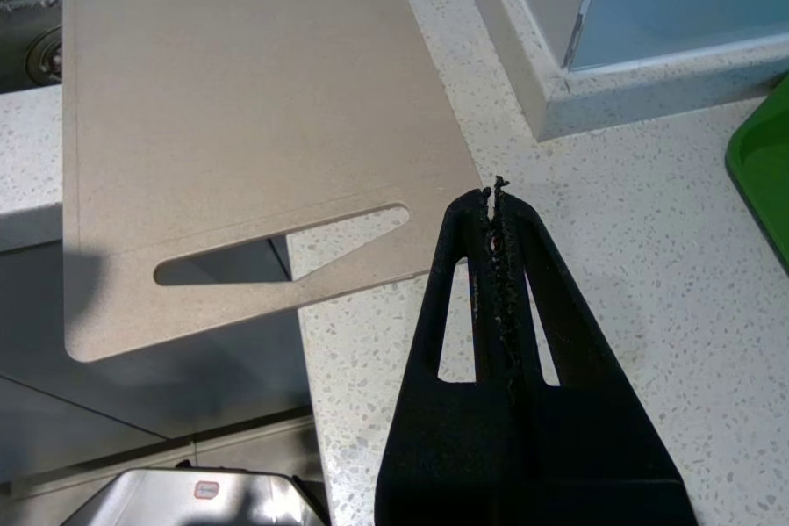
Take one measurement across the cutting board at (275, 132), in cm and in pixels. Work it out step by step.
Actual size ~ 26.1 cm
Endpoints: (63, 139), (458, 126)
Size in the image = sqrt((458 - 63)**2 + (139 - 126)**2) = 395 px
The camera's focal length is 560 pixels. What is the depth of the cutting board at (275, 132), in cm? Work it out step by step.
Distance from the camera = focal length * actual size / size in the image = 560 * 26.1 / 395 = 37.0 cm
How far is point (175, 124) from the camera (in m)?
0.37
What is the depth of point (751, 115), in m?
0.39
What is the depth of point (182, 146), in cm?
36.2
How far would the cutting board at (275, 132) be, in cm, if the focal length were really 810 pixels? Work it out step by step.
Distance from the camera = focal length * actual size / size in the image = 810 * 26.1 / 395 = 53.5 cm
